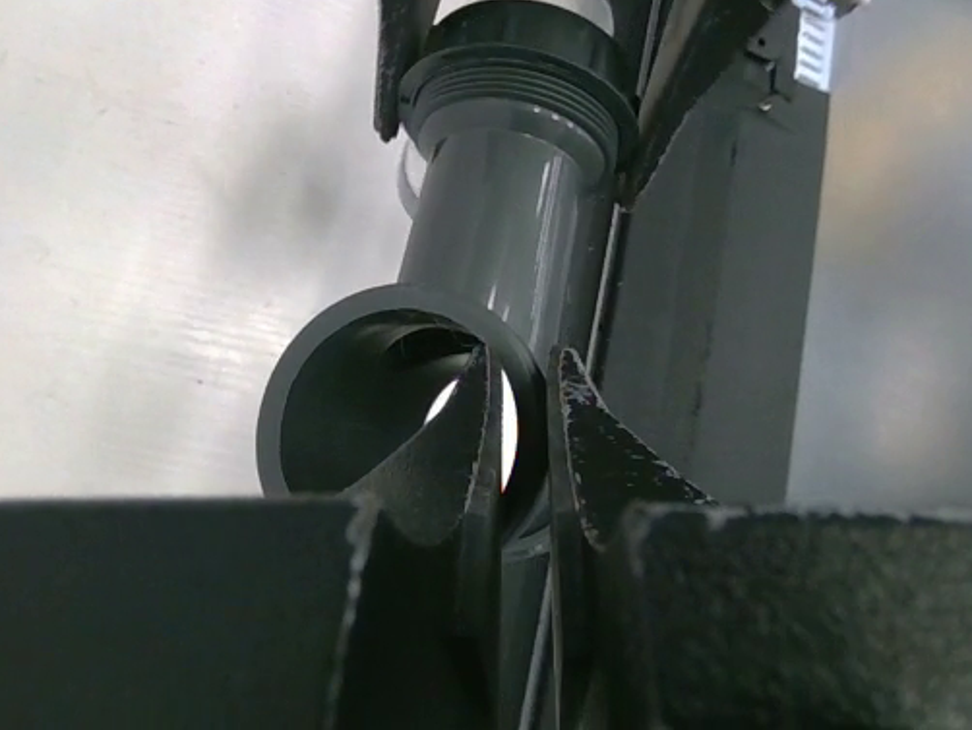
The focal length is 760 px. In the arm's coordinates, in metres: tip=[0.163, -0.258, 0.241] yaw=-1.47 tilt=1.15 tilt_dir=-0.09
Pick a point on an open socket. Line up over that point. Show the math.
Open socket: at (332, 384)
Going straight down, the gripper lands at: (341, 415)
Offset right in the image ≈ -0.033 m
Offset up in the image ≈ -0.003 m
Image right, in the arm's axes = (cos(yaw), sin(yaw)) = (cos(-1.47), sin(-1.47)) = (0.101, -0.995)
Image up, in the arm's axes = (-sin(yaw), cos(yaw)) = (0.995, 0.101)
Move = offset right × image right + offset up × image up = -0.033 × (0.101, -0.995) + (-0.003) × (0.995, 0.101) = (-0.006, 0.033) m
New position = tip + move = (0.163, -0.258) + (-0.006, 0.033) = (0.157, -0.225) m
Distance to move = √((-0.006)² + 0.033²) = 0.034 m
Lined up to begin with (within 0.02 m)? 0.034 ≥ 0.02, so no
